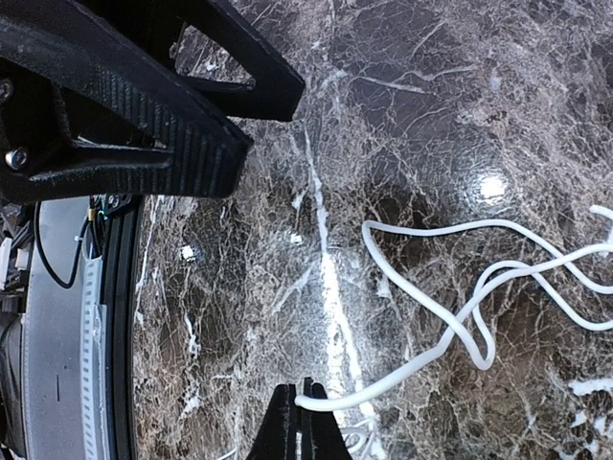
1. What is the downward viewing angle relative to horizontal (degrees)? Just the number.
55
